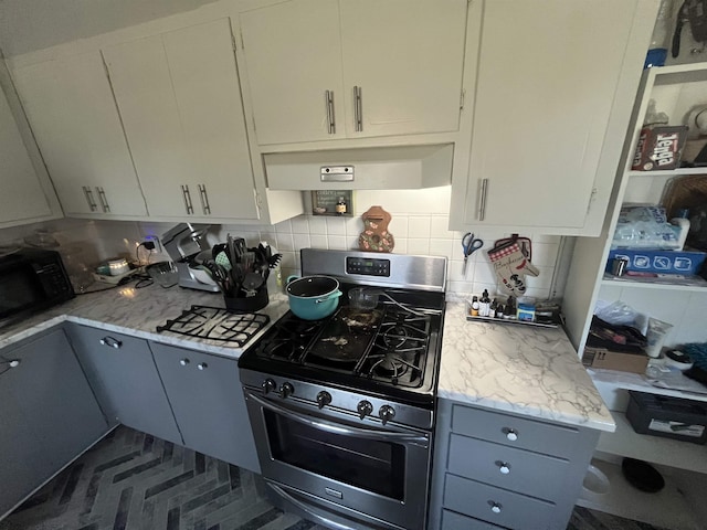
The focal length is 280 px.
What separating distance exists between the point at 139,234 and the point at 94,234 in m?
0.34

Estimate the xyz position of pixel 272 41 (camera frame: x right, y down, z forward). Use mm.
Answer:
(-291, -802, 1019)

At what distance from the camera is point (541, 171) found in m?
0.93

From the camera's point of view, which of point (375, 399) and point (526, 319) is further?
point (526, 319)

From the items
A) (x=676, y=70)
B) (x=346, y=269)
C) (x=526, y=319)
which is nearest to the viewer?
(x=676, y=70)

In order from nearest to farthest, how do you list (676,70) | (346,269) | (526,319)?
(676,70), (526,319), (346,269)

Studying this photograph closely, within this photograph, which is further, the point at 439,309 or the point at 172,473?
the point at 172,473

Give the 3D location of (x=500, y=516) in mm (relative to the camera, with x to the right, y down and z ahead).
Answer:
(538, 917, 1037)

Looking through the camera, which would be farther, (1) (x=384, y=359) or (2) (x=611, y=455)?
(2) (x=611, y=455)

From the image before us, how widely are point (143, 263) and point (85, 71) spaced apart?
47.4 inches

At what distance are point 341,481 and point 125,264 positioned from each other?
192 centimetres

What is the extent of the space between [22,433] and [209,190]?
1561 mm

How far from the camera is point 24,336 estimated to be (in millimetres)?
1387

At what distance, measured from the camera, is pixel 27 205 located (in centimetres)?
155

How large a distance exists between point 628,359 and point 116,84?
8.13 ft

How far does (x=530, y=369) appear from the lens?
39.8 inches

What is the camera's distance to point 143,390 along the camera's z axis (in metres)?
1.57

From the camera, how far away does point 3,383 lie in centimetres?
135

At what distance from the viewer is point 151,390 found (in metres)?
1.54

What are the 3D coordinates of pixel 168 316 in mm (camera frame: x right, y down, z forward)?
(-949, 264, 1458)

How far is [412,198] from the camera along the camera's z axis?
1350 mm

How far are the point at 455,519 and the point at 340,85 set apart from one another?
1.70 meters

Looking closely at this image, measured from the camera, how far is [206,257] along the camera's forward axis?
162 cm
